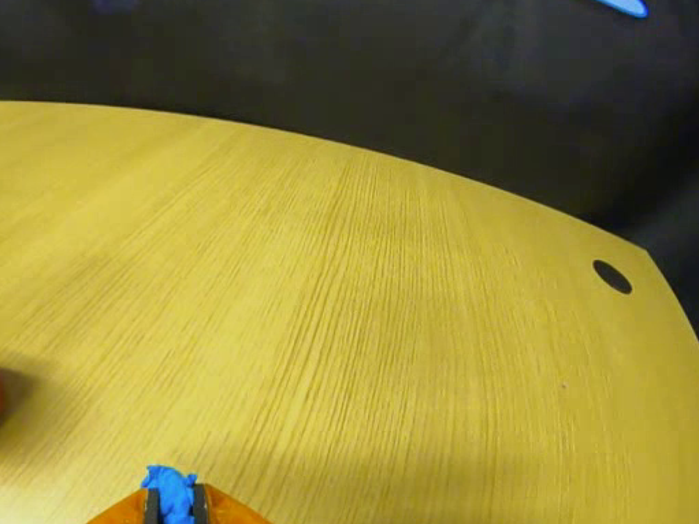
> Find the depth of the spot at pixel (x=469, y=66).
47.4 cm
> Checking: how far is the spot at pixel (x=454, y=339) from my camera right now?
26.5 cm
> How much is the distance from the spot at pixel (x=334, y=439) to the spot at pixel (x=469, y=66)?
49.3 cm
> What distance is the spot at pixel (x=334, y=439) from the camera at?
17.8 cm
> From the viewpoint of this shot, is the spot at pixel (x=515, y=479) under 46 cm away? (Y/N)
Y
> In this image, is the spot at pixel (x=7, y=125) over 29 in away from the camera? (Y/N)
N
